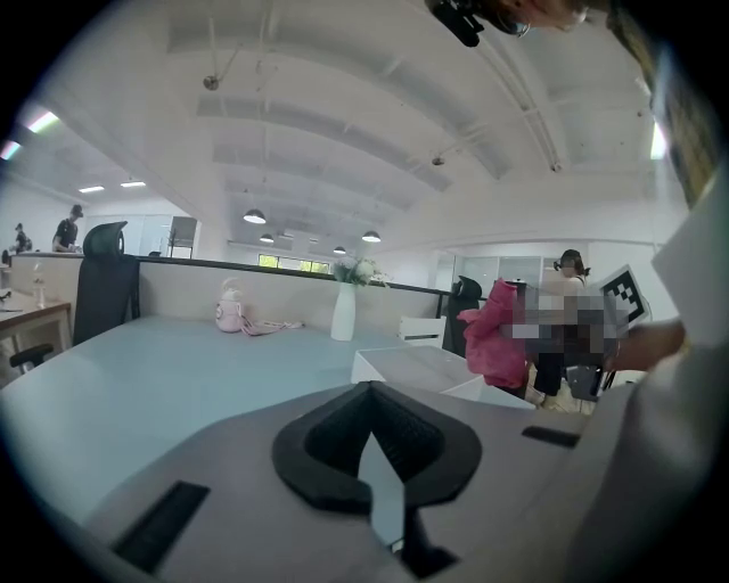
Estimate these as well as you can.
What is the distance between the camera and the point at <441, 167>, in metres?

2.96

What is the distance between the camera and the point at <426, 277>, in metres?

4.39

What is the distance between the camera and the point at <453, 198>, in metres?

3.42

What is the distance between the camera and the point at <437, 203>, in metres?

3.80

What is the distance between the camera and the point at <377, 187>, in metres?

3.91

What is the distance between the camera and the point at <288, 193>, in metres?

4.08

